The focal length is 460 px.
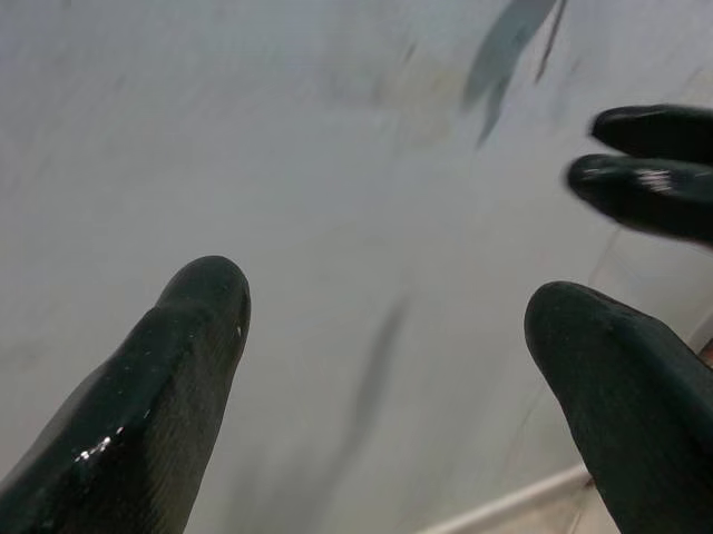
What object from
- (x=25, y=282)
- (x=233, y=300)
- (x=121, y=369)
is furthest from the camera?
(x=25, y=282)

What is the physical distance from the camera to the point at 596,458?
0.078 meters

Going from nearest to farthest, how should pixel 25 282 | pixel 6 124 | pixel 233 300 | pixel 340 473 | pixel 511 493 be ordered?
1. pixel 233 300
2. pixel 6 124
3. pixel 25 282
4. pixel 340 473
5. pixel 511 493

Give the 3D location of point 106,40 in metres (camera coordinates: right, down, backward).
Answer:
(-0.103, -0.094, -0.182)

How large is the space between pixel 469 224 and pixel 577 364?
25.6 cm

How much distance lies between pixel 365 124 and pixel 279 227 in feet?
0.257

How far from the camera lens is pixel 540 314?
0.098 metres

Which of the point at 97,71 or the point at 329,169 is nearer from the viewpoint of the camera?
the point at 97,71

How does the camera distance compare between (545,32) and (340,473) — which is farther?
(340,473)

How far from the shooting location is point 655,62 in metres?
0.300

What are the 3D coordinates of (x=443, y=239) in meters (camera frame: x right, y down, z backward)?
(0.061, -0.022, -0.330)

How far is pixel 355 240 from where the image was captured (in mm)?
300

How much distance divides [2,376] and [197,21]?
9.07 inches

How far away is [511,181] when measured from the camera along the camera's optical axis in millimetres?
318

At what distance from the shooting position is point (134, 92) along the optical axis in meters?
0.198

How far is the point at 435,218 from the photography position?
1.030 feet

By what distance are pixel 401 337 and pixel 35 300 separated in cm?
25.8

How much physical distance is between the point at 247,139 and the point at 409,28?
0.099 metres

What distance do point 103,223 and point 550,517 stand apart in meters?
0.954

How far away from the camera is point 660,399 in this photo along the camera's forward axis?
6.2 cm

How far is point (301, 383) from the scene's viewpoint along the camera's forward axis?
0.375 m

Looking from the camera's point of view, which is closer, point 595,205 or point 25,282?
point 595,205

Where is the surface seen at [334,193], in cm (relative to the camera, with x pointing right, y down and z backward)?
(-1.5, -4.6, -27.0)
